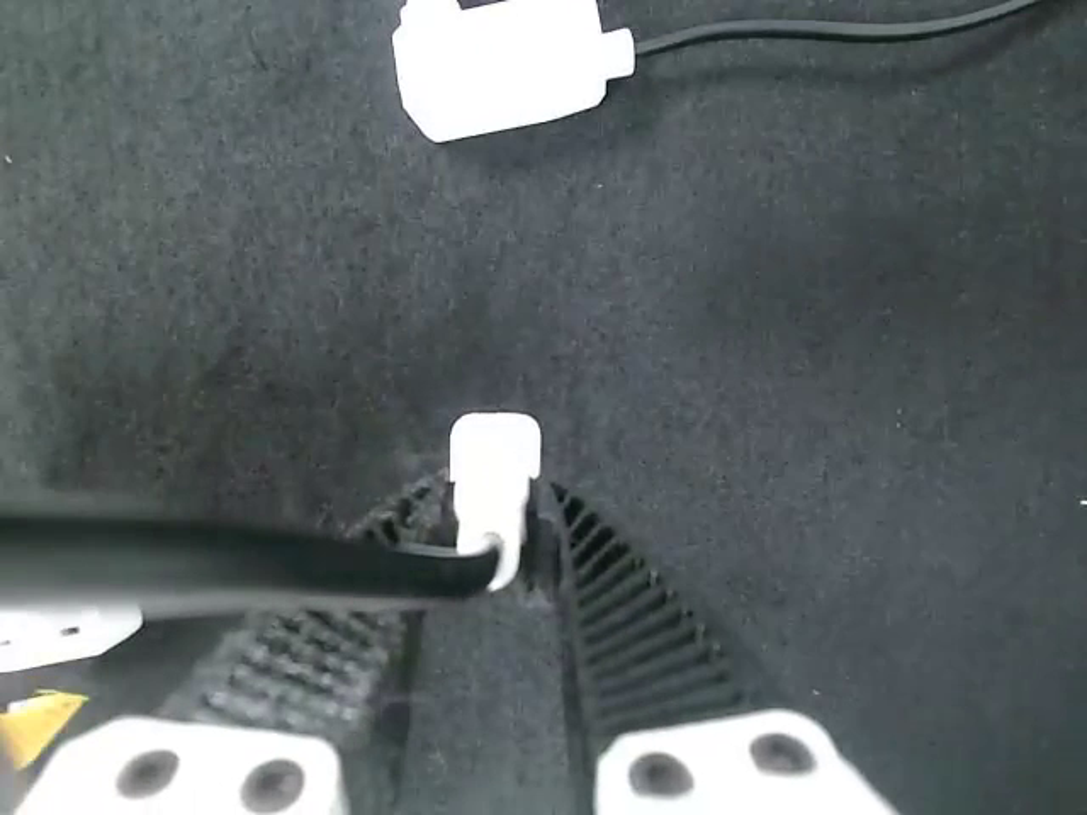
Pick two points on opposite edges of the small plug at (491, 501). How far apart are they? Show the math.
True size ≈ 1.2 cm
Edges: (454, 501), (527, 501)
Size in pixels = 527 - 454 = 73 px
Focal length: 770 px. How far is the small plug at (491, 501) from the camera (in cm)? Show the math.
Distance = focal length * true size / size in pixels = 770 * 1.2 / 73 = 12.7 cm
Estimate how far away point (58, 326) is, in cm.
23.0
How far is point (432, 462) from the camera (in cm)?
22.0
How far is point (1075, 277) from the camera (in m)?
0.193
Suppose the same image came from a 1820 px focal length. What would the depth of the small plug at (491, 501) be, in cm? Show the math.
Distance = focal length * true size / size in pixels = 1820 * 1.2 / 73 = 29.9 cm
